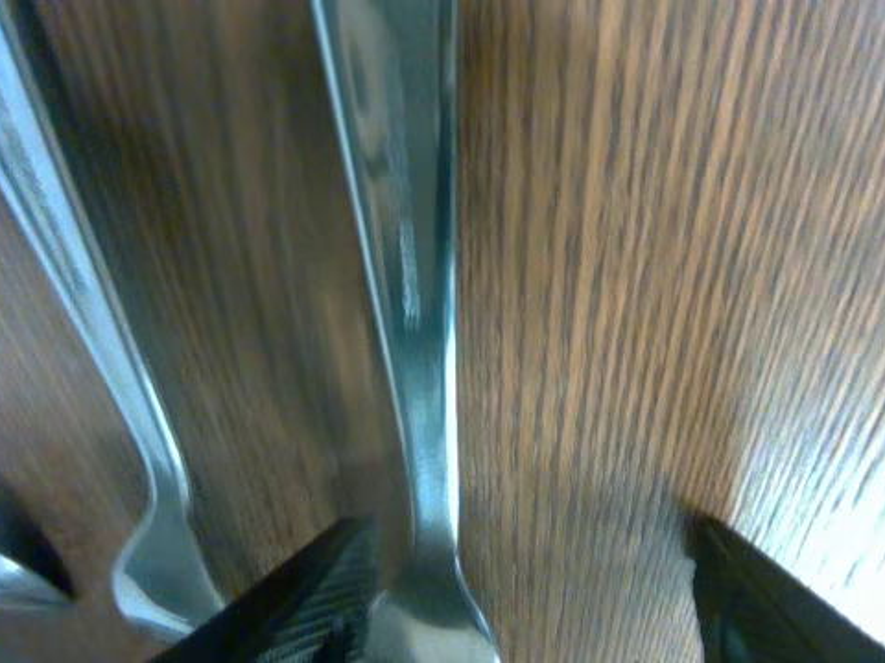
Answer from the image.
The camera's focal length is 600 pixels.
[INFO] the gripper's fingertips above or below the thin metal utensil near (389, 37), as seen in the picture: below
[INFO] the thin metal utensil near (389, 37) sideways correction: left by 14mm
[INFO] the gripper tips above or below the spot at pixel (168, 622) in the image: above
